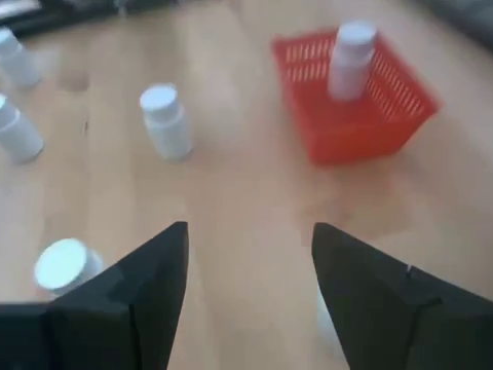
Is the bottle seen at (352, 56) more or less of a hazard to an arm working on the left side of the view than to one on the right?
less

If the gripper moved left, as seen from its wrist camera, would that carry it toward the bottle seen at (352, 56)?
no

